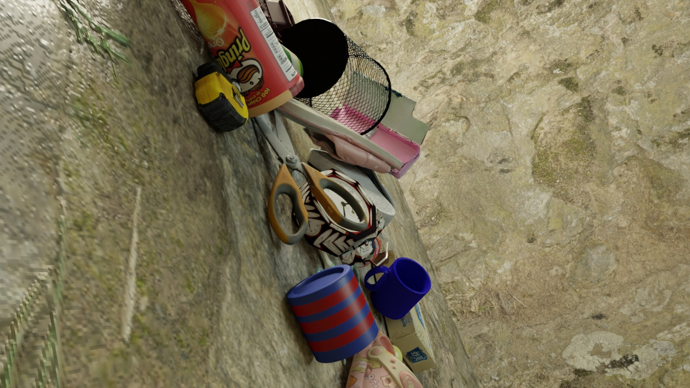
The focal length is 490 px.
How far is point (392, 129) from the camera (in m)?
1.020
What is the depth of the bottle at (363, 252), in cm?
87.2
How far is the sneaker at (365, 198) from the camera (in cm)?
81.8
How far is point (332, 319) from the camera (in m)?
0.508
